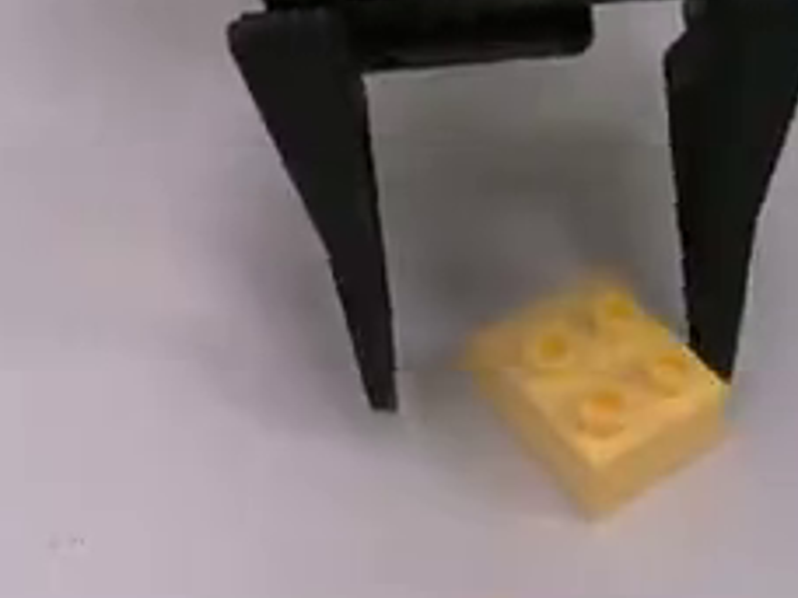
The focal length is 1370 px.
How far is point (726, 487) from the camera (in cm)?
26.7
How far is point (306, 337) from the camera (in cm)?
30.0
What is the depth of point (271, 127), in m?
0.246
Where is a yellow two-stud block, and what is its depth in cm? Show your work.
Position in the image: (582, 372)
Opposite edges: (529, 309), (674, 470)
Apparent size = √((674 − 529)² + (470 − 309)²) = 217 px
Actual size ≈ 4.3 cm
Depth = focal length × actual size ÷ apparent size = 1370 × 4.3 ÷ 217 = 27.1 cm
